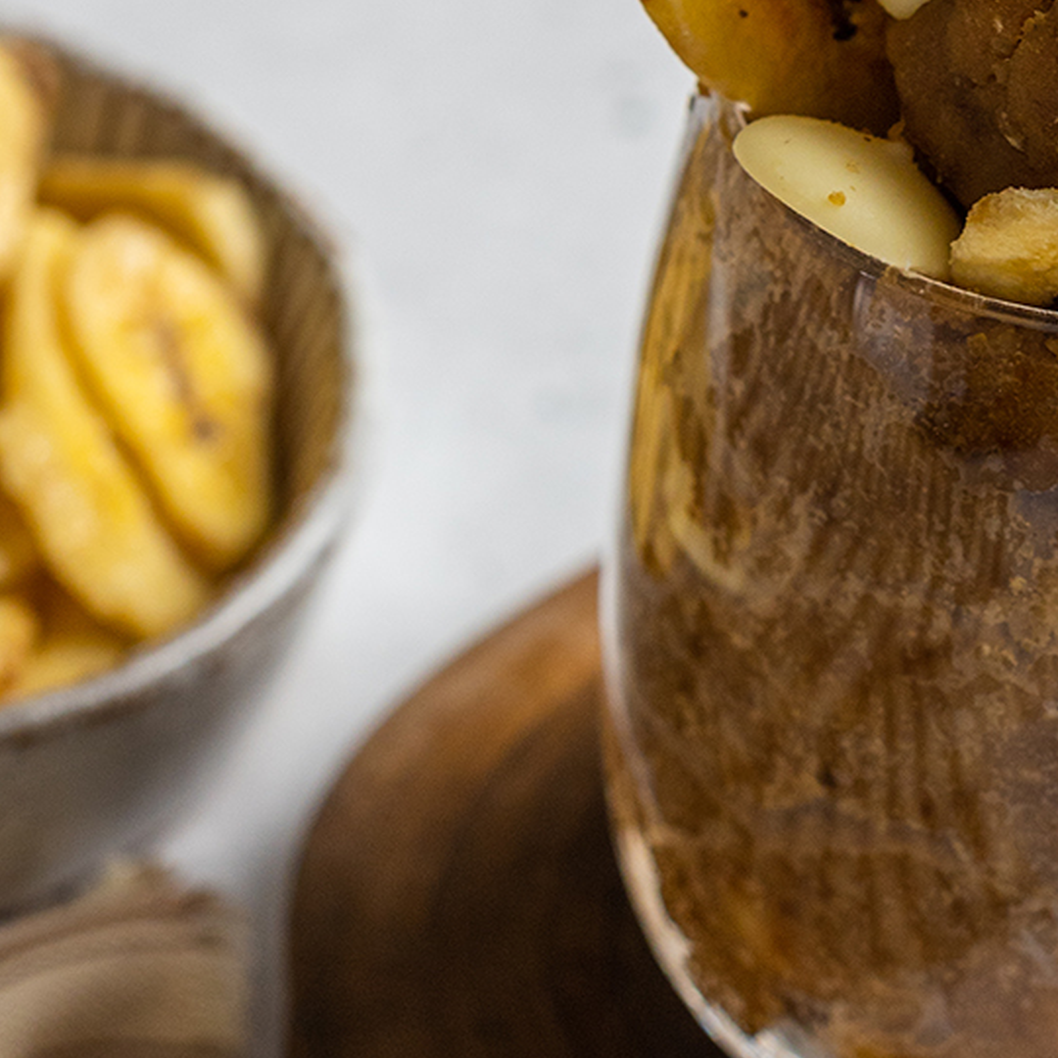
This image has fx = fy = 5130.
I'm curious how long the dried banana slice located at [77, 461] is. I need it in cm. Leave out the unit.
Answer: 3.4
